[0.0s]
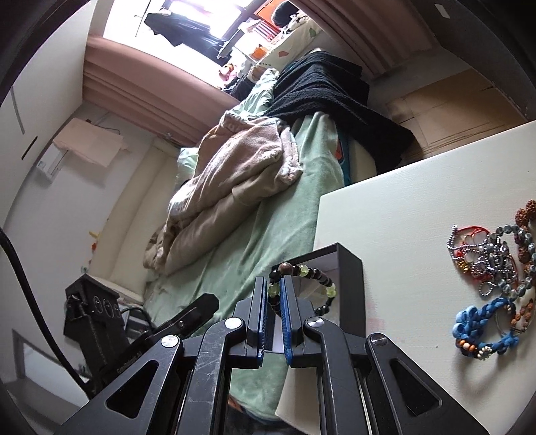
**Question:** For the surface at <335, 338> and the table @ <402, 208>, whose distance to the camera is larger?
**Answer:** The table @ <402, 208>.

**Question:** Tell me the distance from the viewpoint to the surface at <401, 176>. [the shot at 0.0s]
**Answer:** ~232 millimetres.

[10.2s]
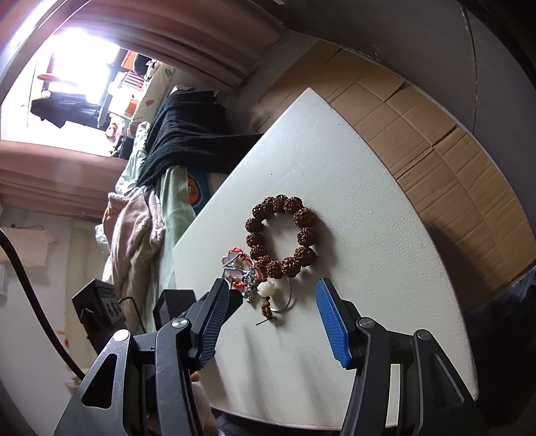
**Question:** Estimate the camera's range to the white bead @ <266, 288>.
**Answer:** ~209 millimetres.

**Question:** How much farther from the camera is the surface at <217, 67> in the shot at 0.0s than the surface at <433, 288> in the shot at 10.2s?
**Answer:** 1798 millimetres.

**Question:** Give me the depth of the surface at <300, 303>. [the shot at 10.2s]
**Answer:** ~190 millimetres.

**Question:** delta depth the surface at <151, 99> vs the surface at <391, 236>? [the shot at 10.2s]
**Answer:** ~1035 millimetres.

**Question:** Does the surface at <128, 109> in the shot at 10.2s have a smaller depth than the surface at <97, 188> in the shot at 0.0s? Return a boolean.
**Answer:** True

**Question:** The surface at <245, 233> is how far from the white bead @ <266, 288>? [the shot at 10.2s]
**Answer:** ~84 millimetres.

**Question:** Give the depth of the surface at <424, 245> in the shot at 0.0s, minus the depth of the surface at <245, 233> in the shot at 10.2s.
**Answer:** -89 millimetres.

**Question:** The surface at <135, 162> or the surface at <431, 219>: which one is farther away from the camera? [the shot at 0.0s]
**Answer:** The surface at <135, 162>.

